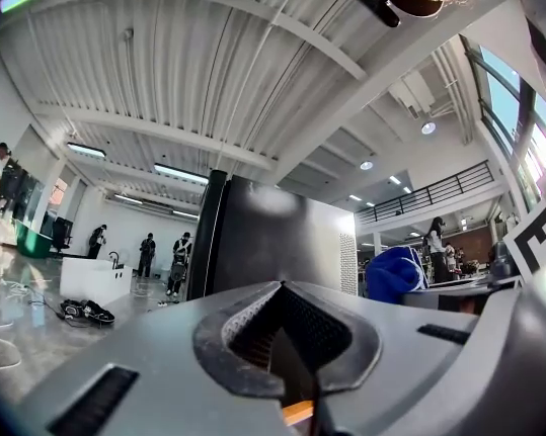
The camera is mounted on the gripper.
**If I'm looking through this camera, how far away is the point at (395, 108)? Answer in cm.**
225.1 cm

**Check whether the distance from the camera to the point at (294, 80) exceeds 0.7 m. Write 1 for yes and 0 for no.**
1

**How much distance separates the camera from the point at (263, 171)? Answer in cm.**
309.6 cm

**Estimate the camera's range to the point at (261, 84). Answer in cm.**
138.5 cm

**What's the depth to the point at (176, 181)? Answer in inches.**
141.8 in

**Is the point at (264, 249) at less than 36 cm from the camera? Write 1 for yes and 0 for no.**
1

